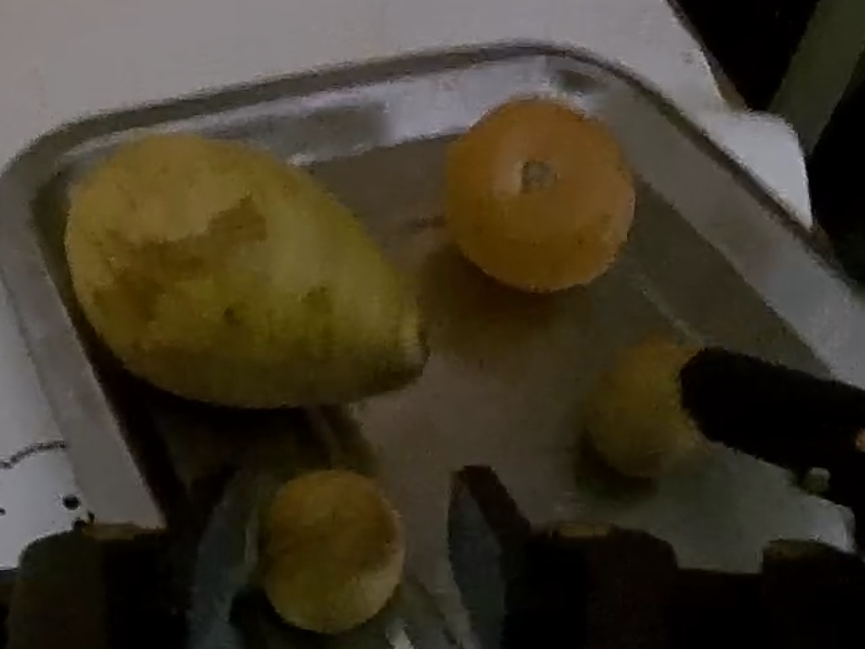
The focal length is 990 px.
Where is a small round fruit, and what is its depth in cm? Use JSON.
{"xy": [333, 569], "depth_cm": 15.9}
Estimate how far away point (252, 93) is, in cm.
26.7
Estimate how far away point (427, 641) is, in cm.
17.4
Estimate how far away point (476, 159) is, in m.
0.233
